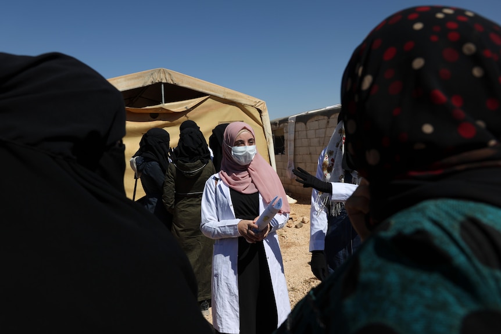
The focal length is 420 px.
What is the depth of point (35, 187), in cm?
123.8
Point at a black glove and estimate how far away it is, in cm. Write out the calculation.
Pixel: (312, 181)
Opposite edges: (292, 171), (332, 191)
Size in the image = √((332 − 292)² + (191 − 171)²) = 45 px
Real size ≈ 26.3 cm
Depth = focal length × real size ÷ size in the image = 420 × 26.3 ÷ 45 = 245.5 cm
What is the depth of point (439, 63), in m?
1.07
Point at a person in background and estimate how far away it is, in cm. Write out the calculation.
Pixel: (189, 203)
Opposite edges: (185, 121), (201, 305)
Size in the image = √((201 − 185)² + (305 − 121)²) = 185 px
Real size ≈ 156.6 cm
Depth = focal length × real size ÷ size in the image = 420 × 156.6 ÷ 185 = 355.5 cm
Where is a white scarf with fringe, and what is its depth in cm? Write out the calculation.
Pixel: (334, 171)
Opposite edges: (330, 214), (341, 121)
Size in the image = √((341 − 330)² + (214 − 121)²) = 94 px
Real size ≈ 59.0 cm
Depth = focal length × real size ÷ size in the image = 420 × 59.0 ÷ 94 = 263.6 cm
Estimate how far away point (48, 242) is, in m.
1.22
